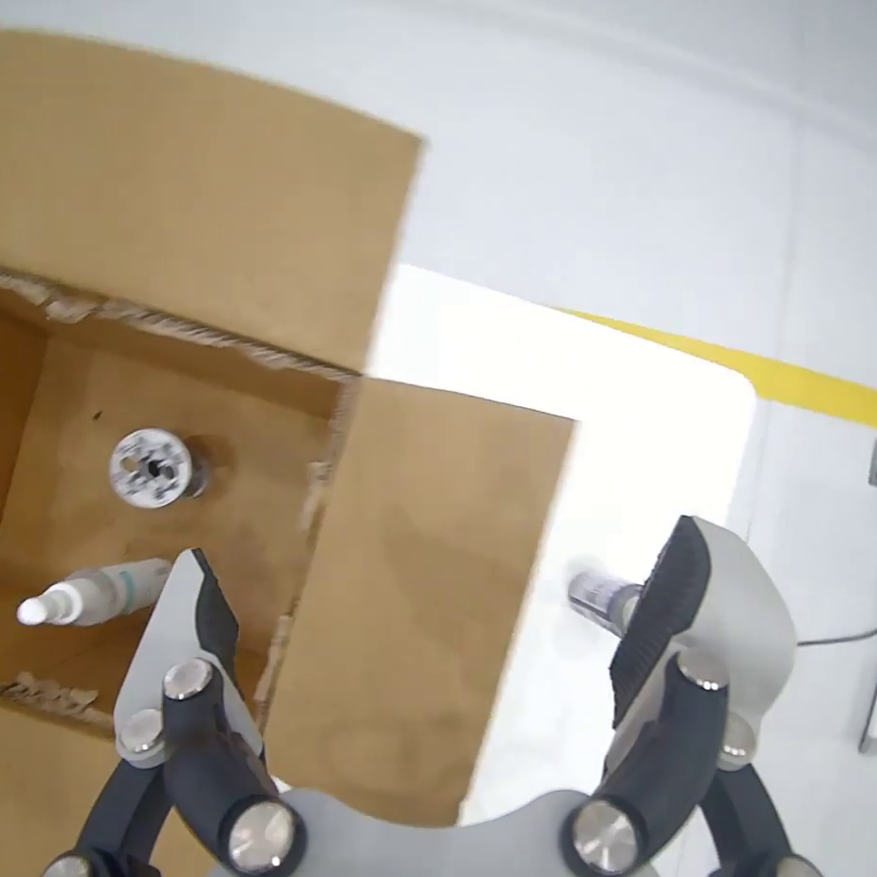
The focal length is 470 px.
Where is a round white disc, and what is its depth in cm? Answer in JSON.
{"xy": [150, 468], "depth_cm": 33.5}
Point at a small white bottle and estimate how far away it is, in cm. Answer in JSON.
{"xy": [92, 599], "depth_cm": 29.2}
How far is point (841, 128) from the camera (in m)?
1.14
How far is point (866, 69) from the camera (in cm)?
116.1
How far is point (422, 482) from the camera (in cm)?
23.2
